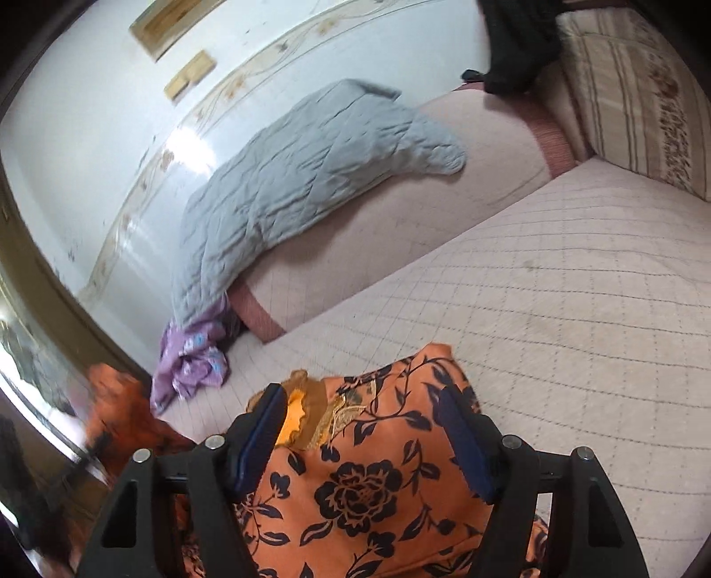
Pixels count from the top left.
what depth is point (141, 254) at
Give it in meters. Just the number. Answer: 0.772
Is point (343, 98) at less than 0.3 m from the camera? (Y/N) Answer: N
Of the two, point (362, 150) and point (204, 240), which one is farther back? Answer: point (204, 240)
